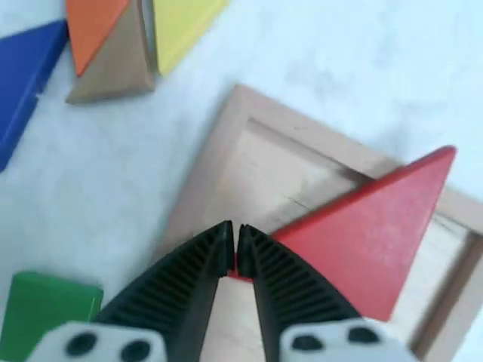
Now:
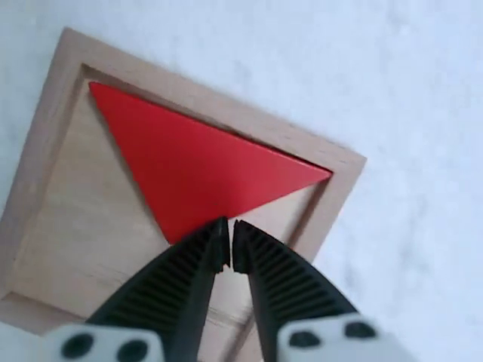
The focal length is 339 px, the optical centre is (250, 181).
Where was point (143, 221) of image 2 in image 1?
hidden
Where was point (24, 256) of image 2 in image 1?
hidden
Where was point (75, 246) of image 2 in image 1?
hidden
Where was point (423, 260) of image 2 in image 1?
out of view
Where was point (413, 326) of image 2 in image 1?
out of view
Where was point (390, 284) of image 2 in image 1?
out of view
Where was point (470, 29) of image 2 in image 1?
out of view
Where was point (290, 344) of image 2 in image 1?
on the gripper
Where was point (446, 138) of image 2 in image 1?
out of view
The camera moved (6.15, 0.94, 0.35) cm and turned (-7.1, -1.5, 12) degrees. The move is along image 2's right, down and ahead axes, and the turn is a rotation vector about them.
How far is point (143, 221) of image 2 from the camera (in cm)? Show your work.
Same point in image 1: hidden, so can't triangulate
Estimated depth ≈ 14.1 cm
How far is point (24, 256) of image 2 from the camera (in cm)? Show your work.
Same point in image 1: hidden, so can't triangulate
Estimated depth ≈ 14.5 cm
